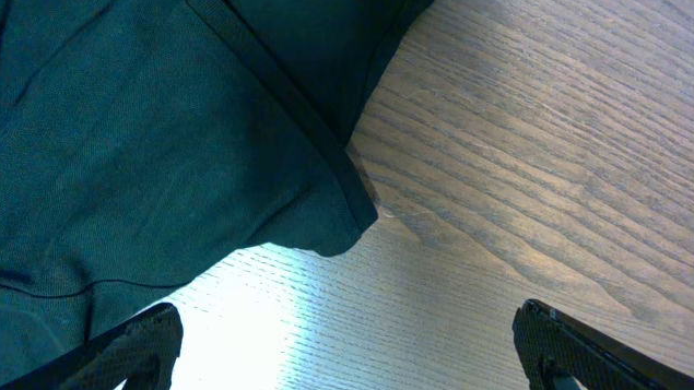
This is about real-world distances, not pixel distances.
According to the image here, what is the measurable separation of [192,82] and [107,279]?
0.366 ft

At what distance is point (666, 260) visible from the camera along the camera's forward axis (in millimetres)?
241

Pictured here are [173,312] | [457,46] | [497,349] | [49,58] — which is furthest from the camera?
[497,349]

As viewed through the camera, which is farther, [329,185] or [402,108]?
[402,108]

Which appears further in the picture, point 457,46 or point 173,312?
point 457,46

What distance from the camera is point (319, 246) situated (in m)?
0.198

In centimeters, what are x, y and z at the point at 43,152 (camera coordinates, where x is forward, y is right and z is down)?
(17.4, -15.0, -2.1)

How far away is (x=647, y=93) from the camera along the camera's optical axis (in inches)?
9.00

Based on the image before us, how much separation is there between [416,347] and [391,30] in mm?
193

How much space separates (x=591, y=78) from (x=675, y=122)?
0.069 meters

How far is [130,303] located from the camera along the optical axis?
19.4cm

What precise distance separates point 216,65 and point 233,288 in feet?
0.407

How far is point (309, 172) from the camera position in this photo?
0.189 m

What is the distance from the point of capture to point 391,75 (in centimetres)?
20.8

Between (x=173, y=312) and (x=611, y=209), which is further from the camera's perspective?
(x=611, y=209)

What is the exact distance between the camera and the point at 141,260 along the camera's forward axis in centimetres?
18.5

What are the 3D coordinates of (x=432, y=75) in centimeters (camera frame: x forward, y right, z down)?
(21.1, 5.1, -7.1)

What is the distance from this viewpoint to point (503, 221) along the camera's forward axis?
224mm

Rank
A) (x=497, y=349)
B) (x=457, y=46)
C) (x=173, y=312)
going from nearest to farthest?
(x=173, y=312) < (x=457, y=46) < (x=497, y=349)

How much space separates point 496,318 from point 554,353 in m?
0.165

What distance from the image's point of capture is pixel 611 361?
62 millimetres

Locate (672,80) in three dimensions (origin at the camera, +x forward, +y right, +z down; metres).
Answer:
(0.230, 0.214, -0.076)
